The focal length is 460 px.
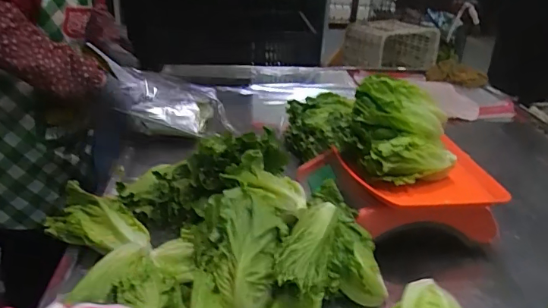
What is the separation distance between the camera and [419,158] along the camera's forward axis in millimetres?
720

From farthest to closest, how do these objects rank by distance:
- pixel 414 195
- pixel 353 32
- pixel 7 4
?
pixel 353 32 → pixel 7 4 → pixel 414 195

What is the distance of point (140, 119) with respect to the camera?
1.03 metres

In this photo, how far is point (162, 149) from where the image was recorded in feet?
3.69

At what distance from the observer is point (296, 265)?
22.50 inches

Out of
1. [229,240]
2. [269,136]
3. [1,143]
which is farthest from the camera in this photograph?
[1,143]

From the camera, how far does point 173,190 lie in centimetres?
78.0

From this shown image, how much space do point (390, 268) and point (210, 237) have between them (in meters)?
0.30

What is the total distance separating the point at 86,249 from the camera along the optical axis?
70.2cm

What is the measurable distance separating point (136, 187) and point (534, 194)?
91.7 centimetres

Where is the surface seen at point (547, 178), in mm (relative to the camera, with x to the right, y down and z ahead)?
(655, 59, 1112)

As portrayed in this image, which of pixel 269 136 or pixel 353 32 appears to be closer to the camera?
pixel 269 136

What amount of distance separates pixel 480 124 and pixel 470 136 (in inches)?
3.85

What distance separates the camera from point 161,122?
1.05 meters

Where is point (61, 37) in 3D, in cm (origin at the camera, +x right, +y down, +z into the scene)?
(-50.2, -27.5, 109.4)

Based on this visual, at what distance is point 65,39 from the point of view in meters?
1.09

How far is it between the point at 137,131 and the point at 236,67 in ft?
1.94

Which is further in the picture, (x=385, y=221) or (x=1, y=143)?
(x=1, y=143)

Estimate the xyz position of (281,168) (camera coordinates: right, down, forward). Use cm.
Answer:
(1.3, 2.5, 81.8)

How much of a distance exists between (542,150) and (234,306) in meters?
0.98

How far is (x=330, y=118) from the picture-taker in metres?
0.88

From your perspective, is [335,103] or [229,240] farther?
[335,103]

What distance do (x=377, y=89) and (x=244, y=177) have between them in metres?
0.26
